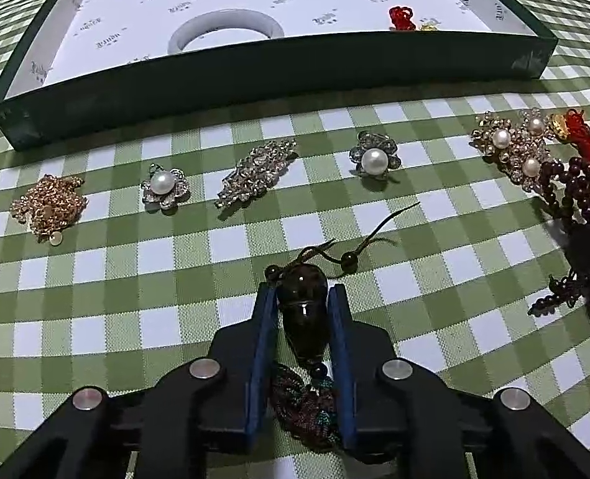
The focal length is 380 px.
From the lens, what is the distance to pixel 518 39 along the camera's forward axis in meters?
0.170

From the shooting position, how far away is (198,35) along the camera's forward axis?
21.1cm

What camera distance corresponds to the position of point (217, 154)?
6.51 inches

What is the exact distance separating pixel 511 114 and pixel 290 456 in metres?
0.203

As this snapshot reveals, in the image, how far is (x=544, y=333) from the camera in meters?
0.125

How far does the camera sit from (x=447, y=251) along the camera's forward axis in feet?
0.470

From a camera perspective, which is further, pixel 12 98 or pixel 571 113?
pixel 571 113

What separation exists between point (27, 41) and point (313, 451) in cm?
26.1

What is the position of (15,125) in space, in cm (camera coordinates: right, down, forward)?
(-14.1, -5.3, 14.9)

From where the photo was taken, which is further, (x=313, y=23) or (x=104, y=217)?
(x=313, y=23)

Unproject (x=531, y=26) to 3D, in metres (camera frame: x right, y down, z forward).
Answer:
(0.160, -0.140, 0.192)

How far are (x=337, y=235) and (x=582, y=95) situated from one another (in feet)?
0.726

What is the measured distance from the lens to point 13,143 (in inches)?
6.24

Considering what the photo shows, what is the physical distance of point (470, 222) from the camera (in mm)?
150

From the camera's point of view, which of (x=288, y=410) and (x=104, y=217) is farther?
(x=104, y=217)

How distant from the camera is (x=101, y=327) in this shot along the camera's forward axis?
125 mm

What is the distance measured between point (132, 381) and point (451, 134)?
0.178 m
